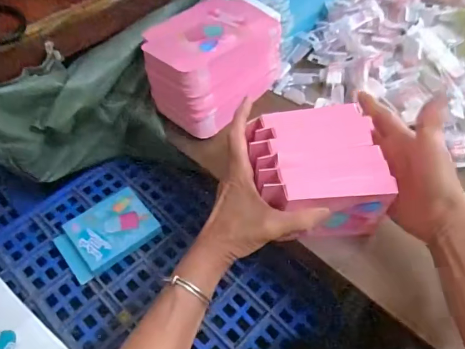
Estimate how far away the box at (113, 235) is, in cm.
53.6
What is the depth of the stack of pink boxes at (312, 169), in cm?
40.7
